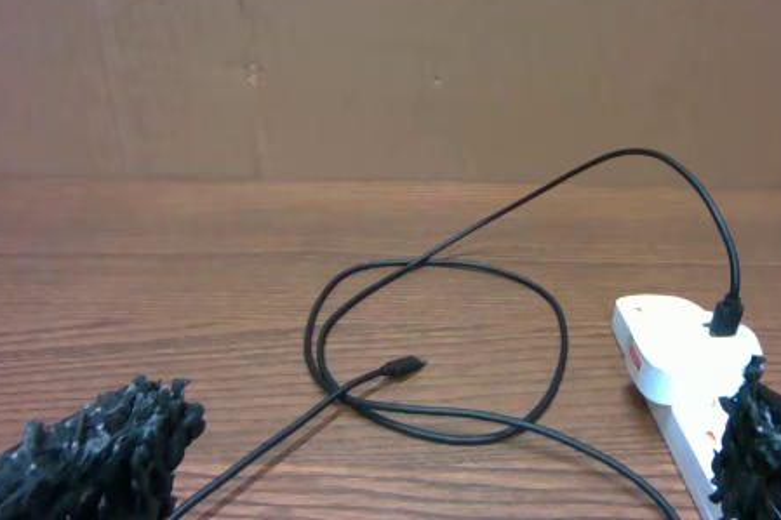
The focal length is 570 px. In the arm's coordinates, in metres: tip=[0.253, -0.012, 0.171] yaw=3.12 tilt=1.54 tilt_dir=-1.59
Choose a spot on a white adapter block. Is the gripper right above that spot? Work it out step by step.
White adapter block: pixel (684, 364)
Spot straight below the gripper: below the image
Offset right in the image ~ 0.124 m
Offset up in the image ~ 0.161 m
Image right, in the arm's axes = (cos(yaw), sin(yaw)) = (cos(3.12), sin(3.12)) = (-1.000, 0.022)
Image up, in the arm's axes = (-sin(yaw), cos(yaw)) = (-0.022, -1.000)
Move = offset right * image right + offset up * image up = 0.124 * (-1.000, 0.022) + 0.161 * (-0.022, -1.000) = (-0.128, -0.158) m
Goal = tip + move = (0.253, -0.012) + (-0.128, -0.158) = (0.125, -0.170) m
Length of the move = sqrt((-0.128)**2 + (-0.158)**2) = 0.203 m
Lined up (within 0.02 m)? 0.203 >= 0.02, so no
